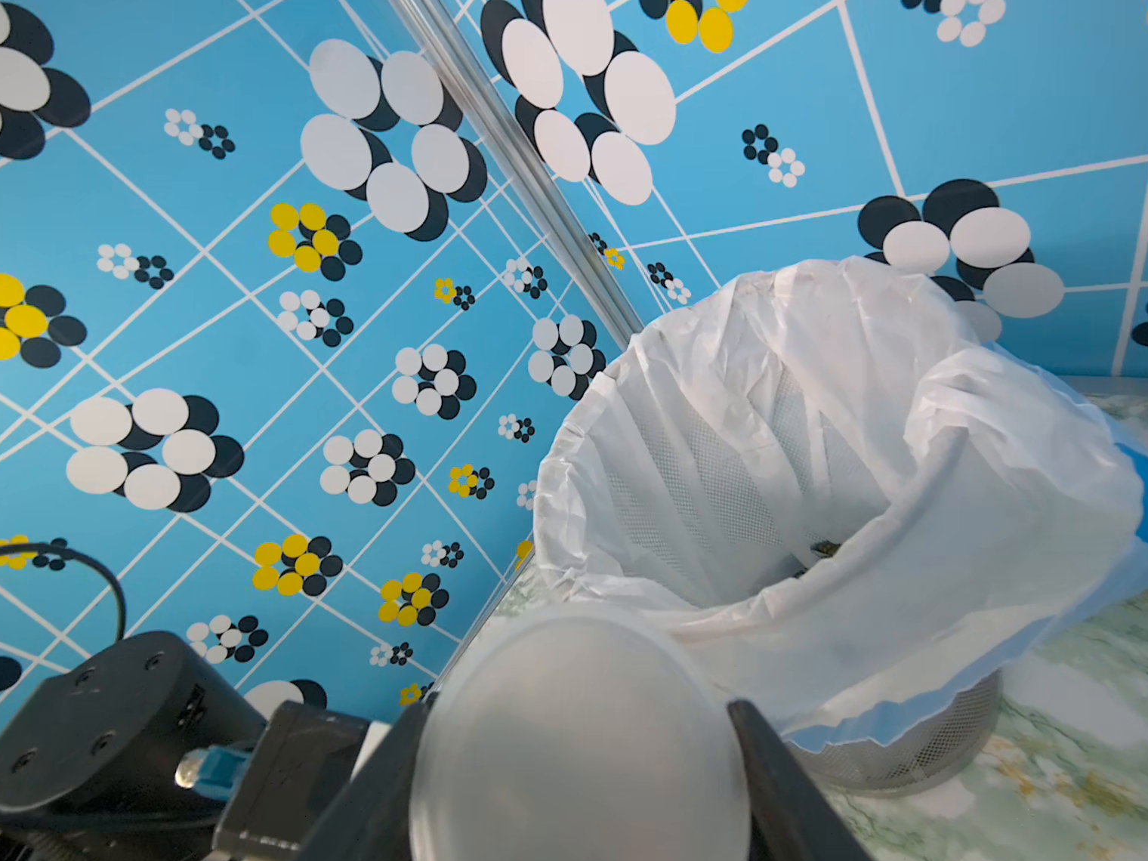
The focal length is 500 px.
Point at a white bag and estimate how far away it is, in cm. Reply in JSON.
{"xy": [809, 409], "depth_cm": 36.6}
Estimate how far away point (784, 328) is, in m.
0.33
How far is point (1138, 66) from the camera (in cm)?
31.6
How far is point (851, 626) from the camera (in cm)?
18.9
